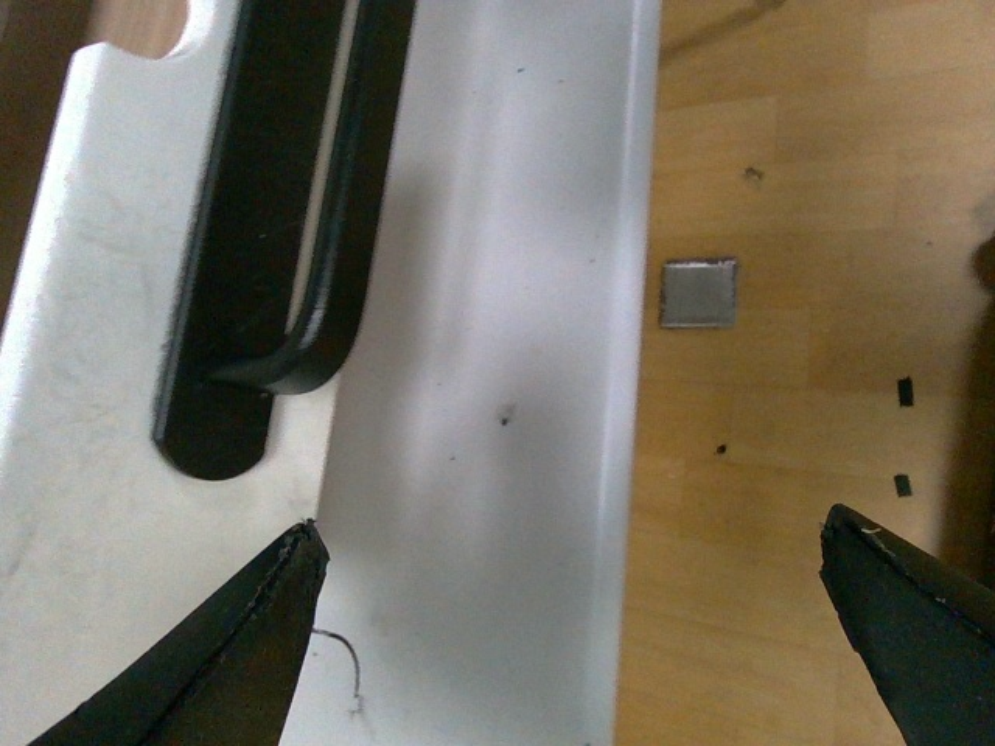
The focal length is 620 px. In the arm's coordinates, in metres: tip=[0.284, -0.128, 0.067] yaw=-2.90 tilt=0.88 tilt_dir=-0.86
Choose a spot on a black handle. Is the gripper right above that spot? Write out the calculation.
Black handle: pixel (266, 264)
Spot straight below the gripper: (711, 526)
Error right in the image ~ -0.073 m
Error up in the image ~ 0.056 m
Image right, in the arm's axes = (cos(yaw), sin(yaw)) = (cos(-2.90), sin(-2.90)) = (-0.971, -0.239)
Image up, in the arm's axes = (-sin(yaw), cos(yaw)) = (0.239, -0.971)
Move = error right * image right + error up * image up = -0.073 * (-0.971, -0.239) + 0.056 * (0.239, -0.971) = (0.084, -0.037) m
New position = tip + move = (0.284, -0.128) + (0.084, -0.037) = (0.368, -0.165) m
Distance to move = sqrt(0.084**2 + (-0.037)**2) = 0.092 m
Lined up (within 0.02 m)? 0.092 >= 0.02, so no
